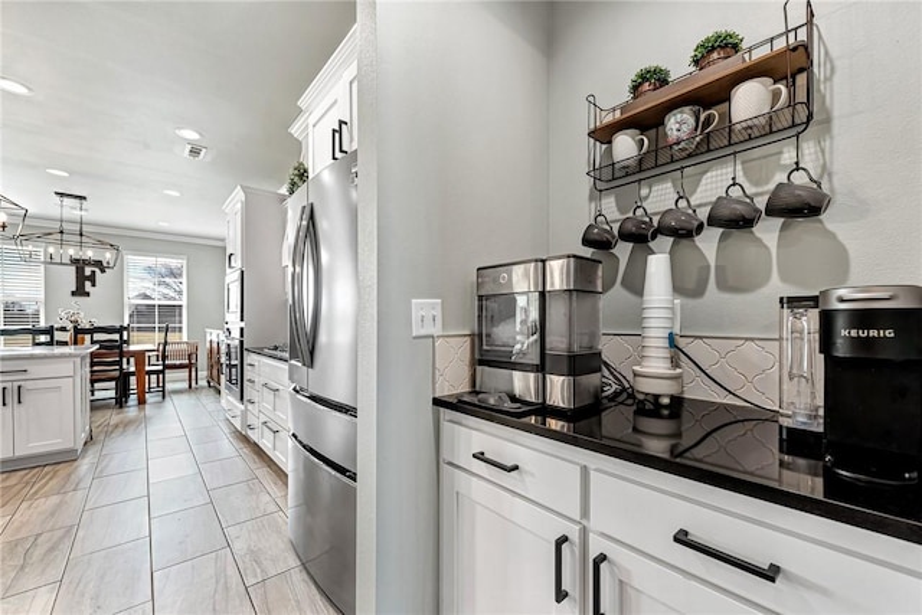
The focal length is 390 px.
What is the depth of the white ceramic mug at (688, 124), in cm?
123.8
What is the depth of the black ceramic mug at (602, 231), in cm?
148.1
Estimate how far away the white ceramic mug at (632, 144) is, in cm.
138.7
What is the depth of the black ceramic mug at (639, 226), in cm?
137.5
